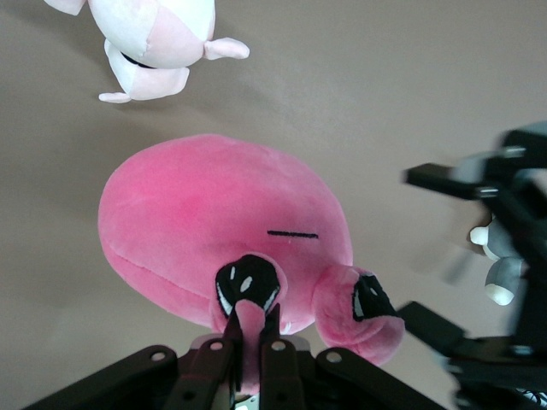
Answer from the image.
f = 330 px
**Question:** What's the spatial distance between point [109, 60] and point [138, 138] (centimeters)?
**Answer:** Around 10.0 centimeters

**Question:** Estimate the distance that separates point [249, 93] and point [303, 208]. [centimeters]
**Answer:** Around 31.9 centimeters

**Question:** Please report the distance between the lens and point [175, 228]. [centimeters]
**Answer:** Around 18.8 centimeters

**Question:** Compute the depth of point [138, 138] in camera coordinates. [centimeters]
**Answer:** Around 43.4 centimeters

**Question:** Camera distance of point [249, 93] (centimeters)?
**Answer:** Around 46.2 centimeters

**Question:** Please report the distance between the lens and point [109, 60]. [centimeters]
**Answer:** Around 36.8 centimeters

